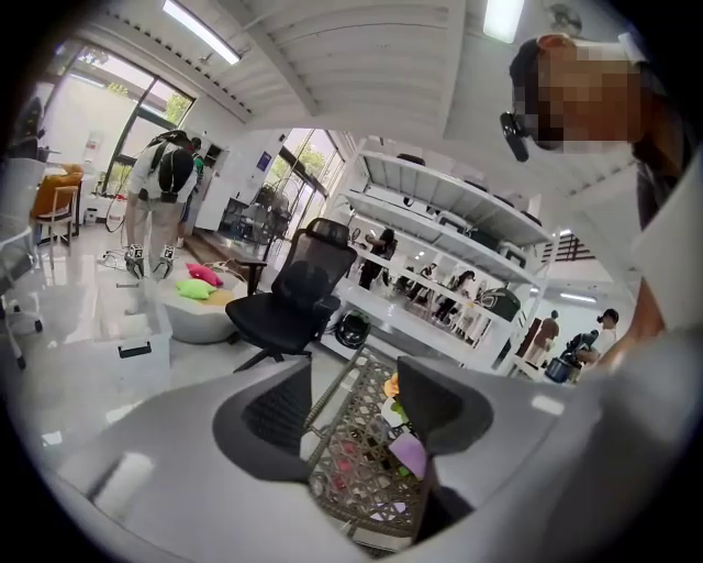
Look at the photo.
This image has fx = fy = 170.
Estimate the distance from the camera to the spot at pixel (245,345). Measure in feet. 3.6
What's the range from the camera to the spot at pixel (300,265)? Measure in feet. 3.9
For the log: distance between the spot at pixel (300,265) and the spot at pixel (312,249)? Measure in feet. 0.5
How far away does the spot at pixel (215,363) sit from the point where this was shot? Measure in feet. 2.7
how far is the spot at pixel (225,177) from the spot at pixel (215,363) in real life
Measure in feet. 11.8
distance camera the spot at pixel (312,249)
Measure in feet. 4.0
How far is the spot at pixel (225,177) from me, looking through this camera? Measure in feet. 8.4
